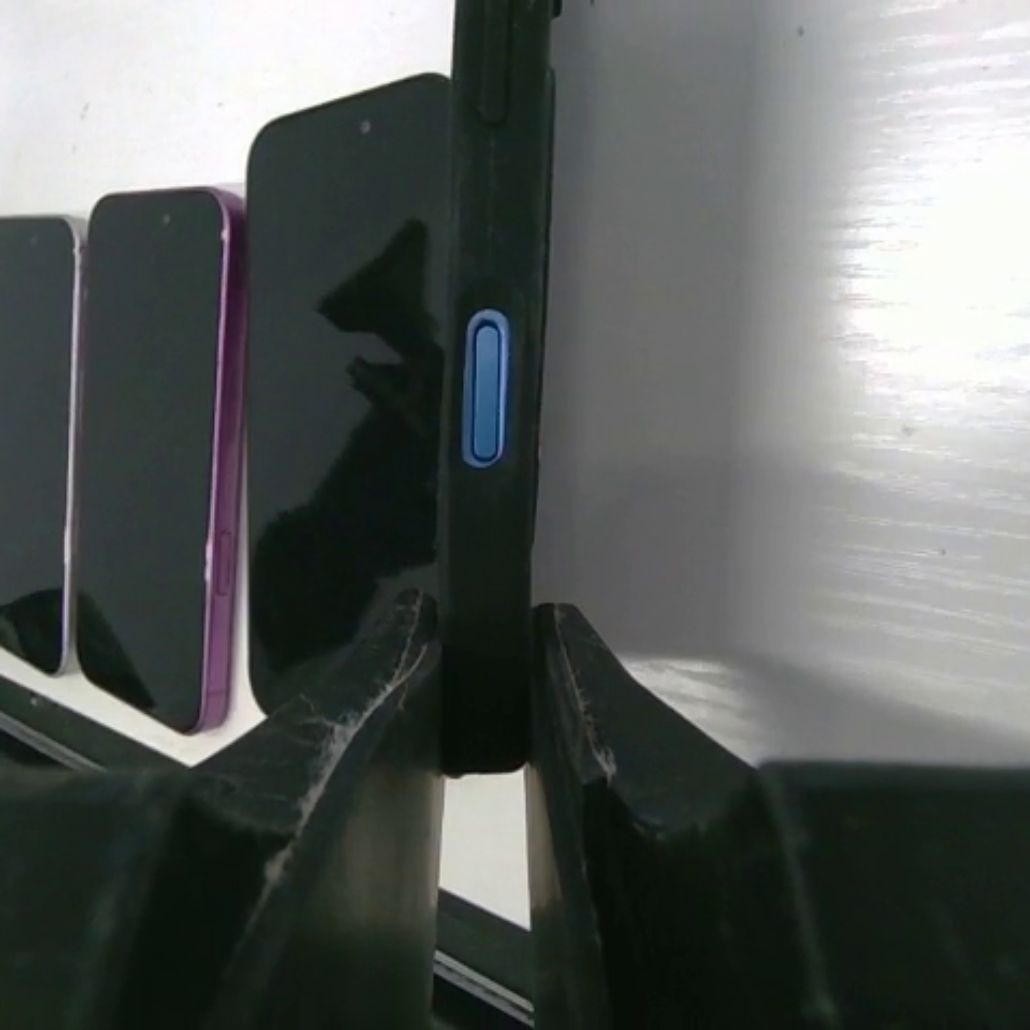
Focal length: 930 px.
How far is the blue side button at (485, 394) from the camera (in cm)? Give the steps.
True size: about 2.0 cm
Endpoints: (483, 466), (489, 310)
Size in the image = sqrt((489 - 483)^2 + (466 - 310)^2) = 156 px
Distance from the camera = focal length * true size / size in the image = 930 * 2.0 / 156 = 11.9 cm
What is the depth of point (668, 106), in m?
0.168
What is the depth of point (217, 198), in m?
0.233
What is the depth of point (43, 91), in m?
0.305
